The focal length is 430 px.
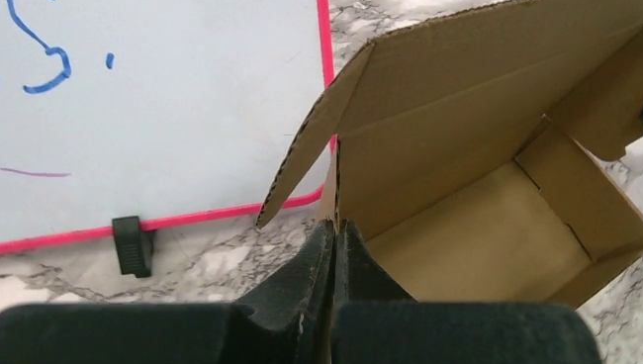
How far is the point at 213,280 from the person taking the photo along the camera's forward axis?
25.9 cm

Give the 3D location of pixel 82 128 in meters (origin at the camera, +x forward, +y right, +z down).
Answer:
(0.219, -0.116, -0.026)

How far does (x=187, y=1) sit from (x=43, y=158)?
0.345ft

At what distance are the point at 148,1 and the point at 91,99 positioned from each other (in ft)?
0.18

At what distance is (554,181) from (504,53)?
0.18m

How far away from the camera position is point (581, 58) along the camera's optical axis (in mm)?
173

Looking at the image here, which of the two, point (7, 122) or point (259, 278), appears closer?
point (7, 122)

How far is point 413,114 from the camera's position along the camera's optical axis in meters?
0.14

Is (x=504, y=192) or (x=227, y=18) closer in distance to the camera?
(x=227, y=18)

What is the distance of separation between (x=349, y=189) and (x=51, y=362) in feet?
0.48

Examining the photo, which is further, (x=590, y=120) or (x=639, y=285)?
(x=639, y=285)

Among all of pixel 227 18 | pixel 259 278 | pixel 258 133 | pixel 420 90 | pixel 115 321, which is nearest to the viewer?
pixel 115 321

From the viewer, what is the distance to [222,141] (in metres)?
0.23

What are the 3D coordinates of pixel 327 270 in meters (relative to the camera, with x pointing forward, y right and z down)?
(0.099, 0.002, 0.020)

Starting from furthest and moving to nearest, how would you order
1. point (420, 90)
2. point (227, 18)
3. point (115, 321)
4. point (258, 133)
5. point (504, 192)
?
point (504, 192) > point (258, 133) > point (227, 18) > point (420, 90) > point (115, 321)

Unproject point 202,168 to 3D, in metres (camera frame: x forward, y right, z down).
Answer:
(0.236, -0.063, -0.007)

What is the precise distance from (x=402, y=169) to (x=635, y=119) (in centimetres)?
12.9

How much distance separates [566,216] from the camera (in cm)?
27.6

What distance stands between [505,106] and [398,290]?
12.7cm

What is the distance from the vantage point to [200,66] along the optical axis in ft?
0.71

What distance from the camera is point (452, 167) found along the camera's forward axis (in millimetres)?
230

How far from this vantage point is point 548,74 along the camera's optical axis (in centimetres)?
17.2

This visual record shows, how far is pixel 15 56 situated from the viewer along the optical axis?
203 mm
